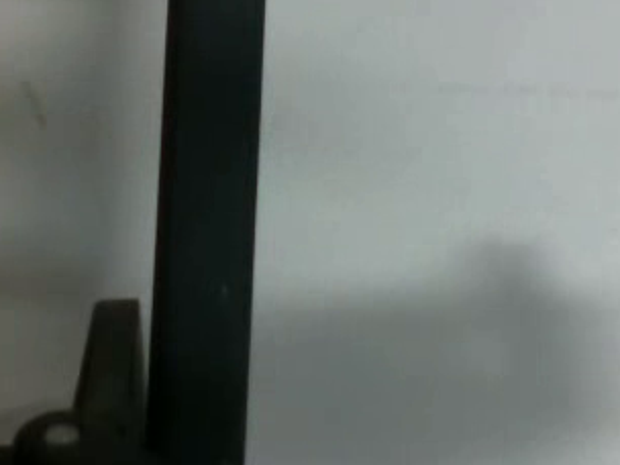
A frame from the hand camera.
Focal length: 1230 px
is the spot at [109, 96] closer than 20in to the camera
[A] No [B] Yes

B

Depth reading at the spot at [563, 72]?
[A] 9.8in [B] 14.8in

A

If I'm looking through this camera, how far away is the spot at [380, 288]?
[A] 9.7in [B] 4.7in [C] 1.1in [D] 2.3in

A

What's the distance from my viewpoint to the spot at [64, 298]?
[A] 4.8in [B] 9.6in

B

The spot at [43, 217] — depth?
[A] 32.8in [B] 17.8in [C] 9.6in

C

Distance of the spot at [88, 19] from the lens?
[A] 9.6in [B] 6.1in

A

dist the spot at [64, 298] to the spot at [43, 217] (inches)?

0.7in

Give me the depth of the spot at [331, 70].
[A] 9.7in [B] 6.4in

A

